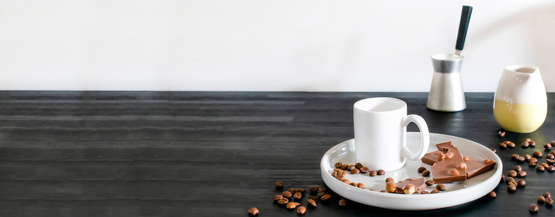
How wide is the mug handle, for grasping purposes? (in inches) 1.3
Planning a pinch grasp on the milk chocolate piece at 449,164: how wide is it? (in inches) 1.8
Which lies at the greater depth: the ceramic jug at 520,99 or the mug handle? ceramic jug
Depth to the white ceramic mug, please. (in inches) 36.7
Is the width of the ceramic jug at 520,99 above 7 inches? nope
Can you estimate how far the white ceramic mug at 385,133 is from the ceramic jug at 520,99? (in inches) 10.4
